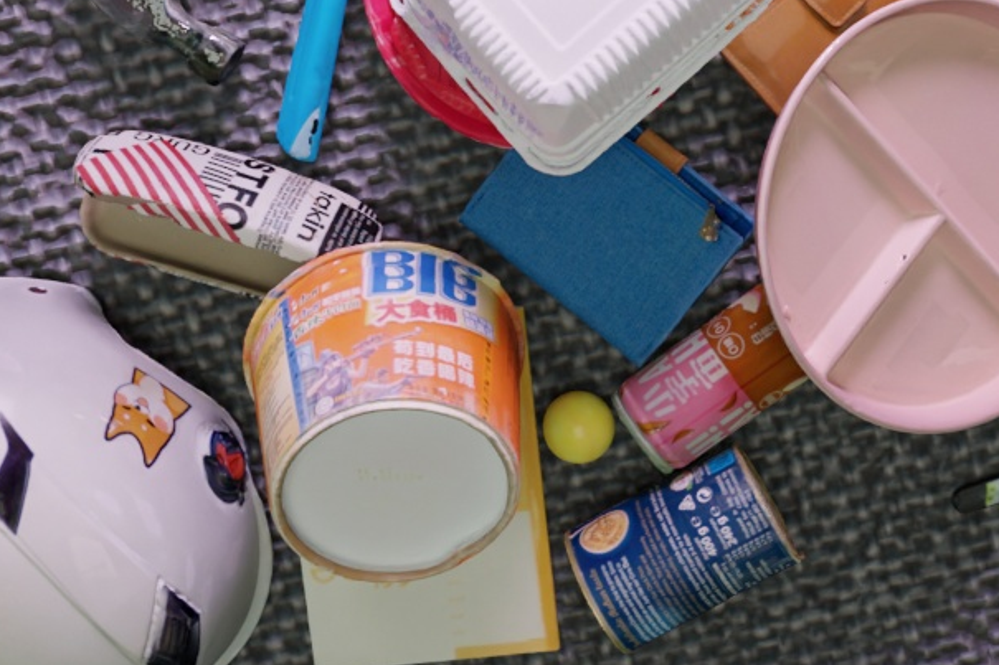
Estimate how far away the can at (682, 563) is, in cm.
83.7
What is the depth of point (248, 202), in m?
0.78
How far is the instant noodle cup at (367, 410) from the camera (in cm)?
76.8
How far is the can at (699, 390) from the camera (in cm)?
82.8
